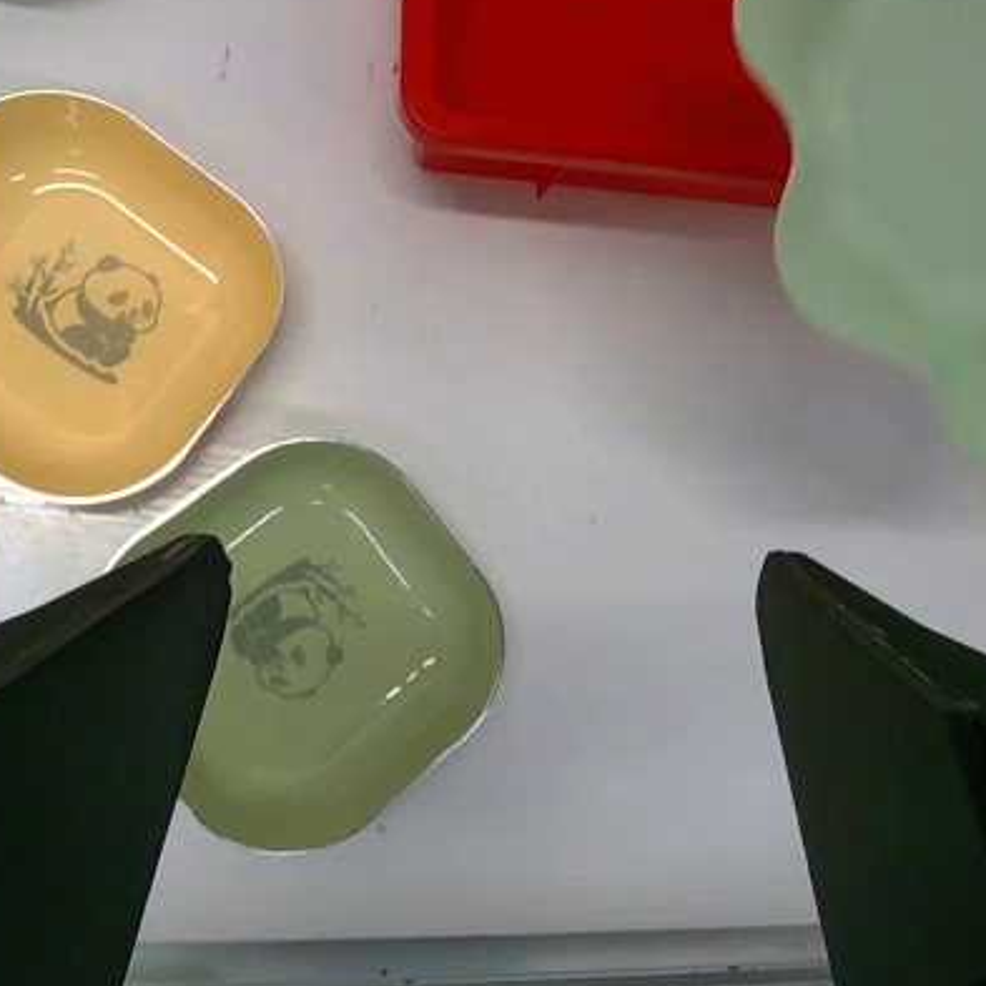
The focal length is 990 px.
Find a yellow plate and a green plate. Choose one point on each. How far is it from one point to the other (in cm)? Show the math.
Yellow plate: at (61, 294), depth ≈ 40.5 cm
Green plate: at (362, 658), depth ≈ 42.1 cm
Difference across the image ≈ 19.6 cm
Depth difference = 42.1 - 40.5 = 1.6 cm
Distance = √(difference across the image² + depth difference²) = √(19.6² + 1.6²) = 19.7 cm
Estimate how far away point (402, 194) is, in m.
0.450
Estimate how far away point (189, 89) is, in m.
0.428
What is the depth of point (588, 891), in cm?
43.9
